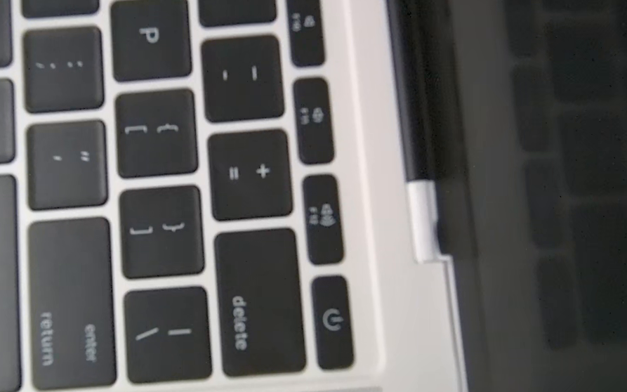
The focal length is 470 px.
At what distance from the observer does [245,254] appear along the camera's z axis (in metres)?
0.088

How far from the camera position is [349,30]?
9.8 cm

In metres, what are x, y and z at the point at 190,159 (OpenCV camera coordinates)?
(-0.024, -0.007, 0.088)

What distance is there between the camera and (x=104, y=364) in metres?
0.080

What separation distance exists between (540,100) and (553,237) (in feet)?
0.084

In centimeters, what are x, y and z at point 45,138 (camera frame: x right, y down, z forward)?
(-5.2, -1.1, 8.4)

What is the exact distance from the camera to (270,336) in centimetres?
8.7

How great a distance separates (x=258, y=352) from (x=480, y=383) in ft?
0.136

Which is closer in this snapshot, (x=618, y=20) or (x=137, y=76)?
(x=137, y=76)

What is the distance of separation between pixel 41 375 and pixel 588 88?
0.389ft

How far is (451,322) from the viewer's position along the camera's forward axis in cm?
9.5

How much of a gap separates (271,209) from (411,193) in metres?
0.027

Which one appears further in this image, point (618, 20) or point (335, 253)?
point (618, 20)

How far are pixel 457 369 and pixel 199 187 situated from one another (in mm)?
58

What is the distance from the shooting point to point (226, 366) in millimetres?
85

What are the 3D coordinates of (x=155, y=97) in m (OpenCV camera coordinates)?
(-0.031, -0.018, 0.089)

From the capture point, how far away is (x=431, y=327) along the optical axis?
9.4 centimetres

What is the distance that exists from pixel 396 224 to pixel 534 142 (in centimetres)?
3.1

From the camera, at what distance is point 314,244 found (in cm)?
9.1

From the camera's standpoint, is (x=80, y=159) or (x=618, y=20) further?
(x=618, y=20)

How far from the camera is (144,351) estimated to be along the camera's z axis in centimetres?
8.2
